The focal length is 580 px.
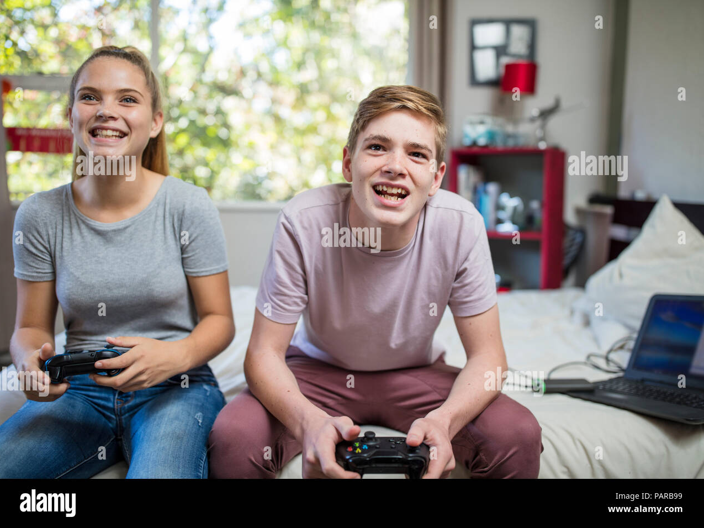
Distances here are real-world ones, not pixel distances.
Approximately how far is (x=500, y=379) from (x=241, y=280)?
7.83ft

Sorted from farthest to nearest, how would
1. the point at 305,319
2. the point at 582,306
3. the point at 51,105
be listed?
1. the point at 51,105
2. the point at 582,306
3. the point at 305,319

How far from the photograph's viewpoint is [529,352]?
169cm

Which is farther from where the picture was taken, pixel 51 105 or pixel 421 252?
pixel 51 105

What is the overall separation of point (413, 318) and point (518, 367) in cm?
55

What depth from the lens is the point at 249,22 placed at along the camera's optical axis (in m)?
3.55

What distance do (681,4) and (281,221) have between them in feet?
6.96

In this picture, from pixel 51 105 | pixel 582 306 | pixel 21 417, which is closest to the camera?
pixel 21 417

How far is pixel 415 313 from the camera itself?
3.88 feet

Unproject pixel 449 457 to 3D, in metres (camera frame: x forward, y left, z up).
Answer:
(0.92, -0.15, -0.31)

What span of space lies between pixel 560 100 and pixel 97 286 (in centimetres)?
279

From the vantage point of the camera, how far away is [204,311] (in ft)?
3.88

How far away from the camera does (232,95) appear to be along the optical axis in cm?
364

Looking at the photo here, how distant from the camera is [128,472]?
3.17 feet

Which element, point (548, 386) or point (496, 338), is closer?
point (496, 338)

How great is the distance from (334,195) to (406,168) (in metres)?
0.20

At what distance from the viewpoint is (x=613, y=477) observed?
1.19m

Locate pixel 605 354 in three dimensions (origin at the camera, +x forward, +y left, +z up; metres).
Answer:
(1.69, -0.74, -0.27)

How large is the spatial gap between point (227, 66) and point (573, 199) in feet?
7.30

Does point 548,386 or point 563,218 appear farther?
point 563,218

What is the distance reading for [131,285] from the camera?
1108 millimetres

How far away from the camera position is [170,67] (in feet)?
11.5

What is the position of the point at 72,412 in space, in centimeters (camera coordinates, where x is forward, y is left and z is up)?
(105, 51, -27)
